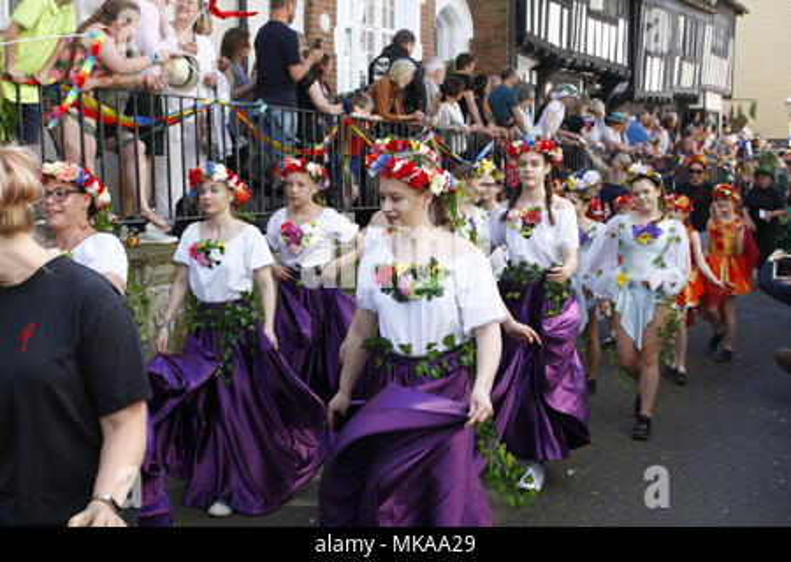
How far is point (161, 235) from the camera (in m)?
7.469
